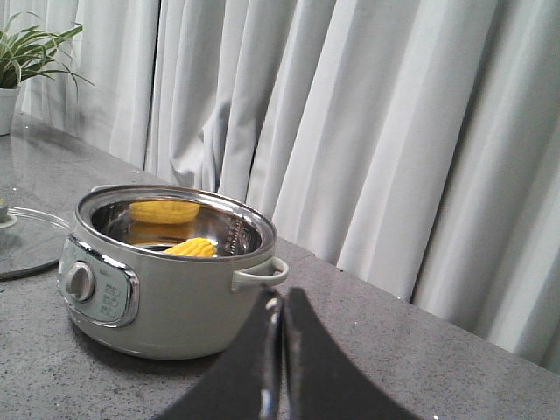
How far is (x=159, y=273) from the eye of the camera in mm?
418

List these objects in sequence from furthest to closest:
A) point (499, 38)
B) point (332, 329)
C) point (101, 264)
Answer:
point (499, 38)
point (332, 329)
point (101, 264)

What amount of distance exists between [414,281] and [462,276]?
84mm

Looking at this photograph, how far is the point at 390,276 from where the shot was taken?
0.767 metres

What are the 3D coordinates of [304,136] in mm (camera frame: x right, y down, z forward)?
(41, -129, 852)

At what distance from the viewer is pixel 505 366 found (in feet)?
2.017

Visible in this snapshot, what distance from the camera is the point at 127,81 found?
1.197 metres

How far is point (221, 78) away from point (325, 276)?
0.511 m

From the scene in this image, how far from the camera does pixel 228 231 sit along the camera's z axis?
24.27 inches

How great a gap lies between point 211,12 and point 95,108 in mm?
527

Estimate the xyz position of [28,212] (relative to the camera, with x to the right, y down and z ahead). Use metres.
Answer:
(-0.435, 0.019, 0.738)

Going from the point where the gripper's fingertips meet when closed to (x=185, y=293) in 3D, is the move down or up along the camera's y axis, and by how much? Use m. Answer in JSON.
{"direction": "down", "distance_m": 0.060}

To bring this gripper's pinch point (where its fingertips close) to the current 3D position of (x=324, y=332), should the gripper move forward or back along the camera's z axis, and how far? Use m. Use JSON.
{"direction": "back", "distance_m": 0.028}

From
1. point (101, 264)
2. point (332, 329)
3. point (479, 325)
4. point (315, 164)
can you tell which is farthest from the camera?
point (315, 164)

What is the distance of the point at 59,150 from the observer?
3.873 ft

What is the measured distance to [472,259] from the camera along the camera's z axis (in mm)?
701

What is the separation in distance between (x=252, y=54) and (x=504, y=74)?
1.592ft

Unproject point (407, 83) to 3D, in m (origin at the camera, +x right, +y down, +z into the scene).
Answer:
(0.206, -0.195, 0.714)

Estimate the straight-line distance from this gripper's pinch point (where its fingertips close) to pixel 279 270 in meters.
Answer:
0.376

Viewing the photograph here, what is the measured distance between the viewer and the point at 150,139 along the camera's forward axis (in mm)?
1163

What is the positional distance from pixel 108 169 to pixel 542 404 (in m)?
1.013

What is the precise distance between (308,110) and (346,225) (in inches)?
9.38

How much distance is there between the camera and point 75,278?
0.429 metres

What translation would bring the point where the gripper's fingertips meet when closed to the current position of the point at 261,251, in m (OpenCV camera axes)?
(-0.026, 0.025, 0.362)

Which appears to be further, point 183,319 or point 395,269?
point 395,269
